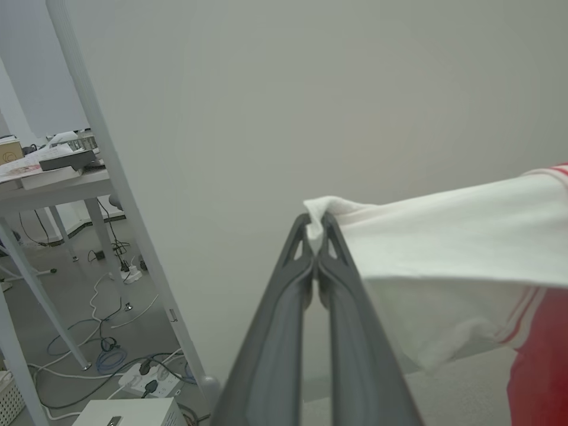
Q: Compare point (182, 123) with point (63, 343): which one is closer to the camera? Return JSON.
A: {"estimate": "point (182, 123)"}
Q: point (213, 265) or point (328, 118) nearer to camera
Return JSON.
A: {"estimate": "point (328, 118)"}
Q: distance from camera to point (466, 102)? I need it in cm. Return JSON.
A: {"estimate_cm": 50.2}
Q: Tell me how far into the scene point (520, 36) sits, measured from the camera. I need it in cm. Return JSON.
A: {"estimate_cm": 46.7}
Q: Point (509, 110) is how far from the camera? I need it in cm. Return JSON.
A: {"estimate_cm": 50.9}
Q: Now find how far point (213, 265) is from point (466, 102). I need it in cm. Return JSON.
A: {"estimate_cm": 58.0}
